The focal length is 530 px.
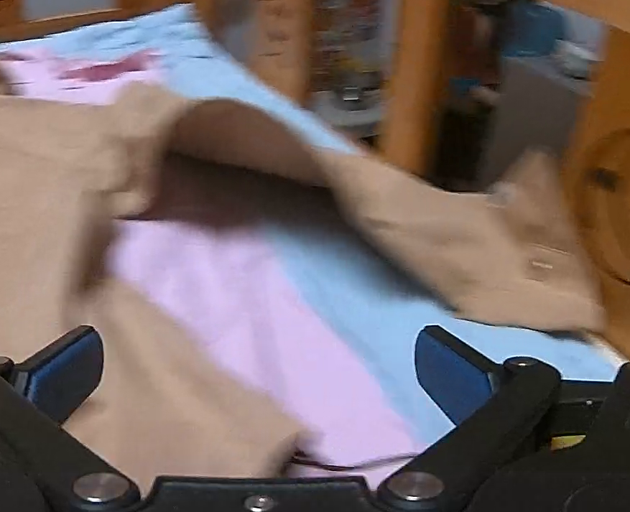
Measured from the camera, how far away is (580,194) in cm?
32.9

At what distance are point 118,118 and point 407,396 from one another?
33.9 centimetres

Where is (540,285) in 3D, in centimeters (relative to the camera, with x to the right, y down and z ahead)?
(15.2, 2.2, 34.0)

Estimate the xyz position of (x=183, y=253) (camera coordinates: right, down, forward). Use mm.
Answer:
(-81, -1, 328)

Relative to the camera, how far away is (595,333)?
0.327 meters

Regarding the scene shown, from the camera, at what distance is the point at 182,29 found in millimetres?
666

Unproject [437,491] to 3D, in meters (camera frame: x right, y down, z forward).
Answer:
(0.015, 0.028, 0.058)

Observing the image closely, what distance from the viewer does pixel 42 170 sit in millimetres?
399

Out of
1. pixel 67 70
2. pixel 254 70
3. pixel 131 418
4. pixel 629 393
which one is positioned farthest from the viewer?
pixel 254 70

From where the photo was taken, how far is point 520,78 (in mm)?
1718

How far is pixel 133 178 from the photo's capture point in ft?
1.099

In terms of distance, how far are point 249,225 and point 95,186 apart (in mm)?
112

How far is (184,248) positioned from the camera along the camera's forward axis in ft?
1.088

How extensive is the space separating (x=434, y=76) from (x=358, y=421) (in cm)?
28.3

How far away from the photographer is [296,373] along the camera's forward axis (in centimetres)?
27.8

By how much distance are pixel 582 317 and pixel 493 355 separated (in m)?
0.075

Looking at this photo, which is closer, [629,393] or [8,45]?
[629,393]

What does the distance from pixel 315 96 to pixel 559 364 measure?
0.400 metres

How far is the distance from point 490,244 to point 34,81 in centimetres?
52.6

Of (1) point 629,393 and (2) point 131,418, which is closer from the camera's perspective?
(1) point 629,393

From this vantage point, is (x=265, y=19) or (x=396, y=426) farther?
(x=265, y=19)

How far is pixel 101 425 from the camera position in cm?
20.6

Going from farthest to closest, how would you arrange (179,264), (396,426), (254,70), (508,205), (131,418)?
(254,70), (508,205), (179,264), (396,426), (131,418)
